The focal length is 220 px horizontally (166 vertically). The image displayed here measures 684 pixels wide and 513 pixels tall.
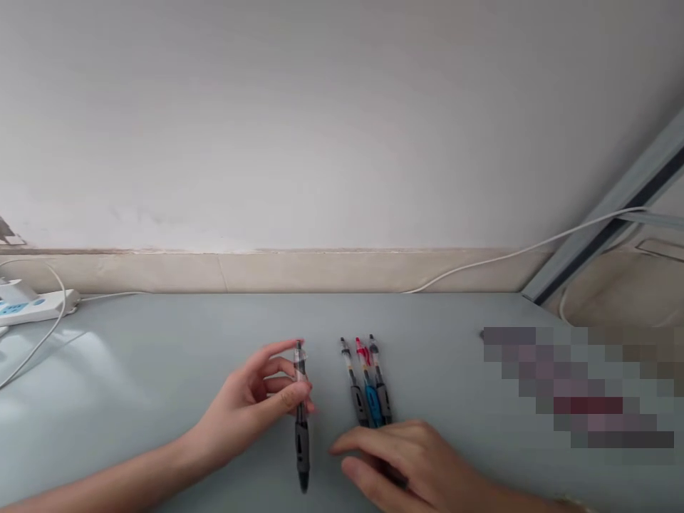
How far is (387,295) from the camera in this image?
0.51 metres

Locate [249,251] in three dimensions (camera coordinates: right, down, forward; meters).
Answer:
(-0.180, -0.013, 0.400)

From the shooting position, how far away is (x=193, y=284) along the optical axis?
1.368 feet

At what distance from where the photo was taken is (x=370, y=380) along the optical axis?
29.8cm

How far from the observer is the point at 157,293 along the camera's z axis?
41.1cm

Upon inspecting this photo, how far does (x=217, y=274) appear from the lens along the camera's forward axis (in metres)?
0.41

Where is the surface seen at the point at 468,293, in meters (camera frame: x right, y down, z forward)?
(0.258, 0.104, 0.552)

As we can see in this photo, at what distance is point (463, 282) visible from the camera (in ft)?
1.75

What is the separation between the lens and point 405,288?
51.2 centimetres

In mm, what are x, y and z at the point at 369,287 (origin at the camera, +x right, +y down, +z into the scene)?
(50, 86, 500)

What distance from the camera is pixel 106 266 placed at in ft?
1.17

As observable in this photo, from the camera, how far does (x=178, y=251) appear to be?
37.4 centimetres

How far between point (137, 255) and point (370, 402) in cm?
49.0

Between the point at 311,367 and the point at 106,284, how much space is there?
1.566ft
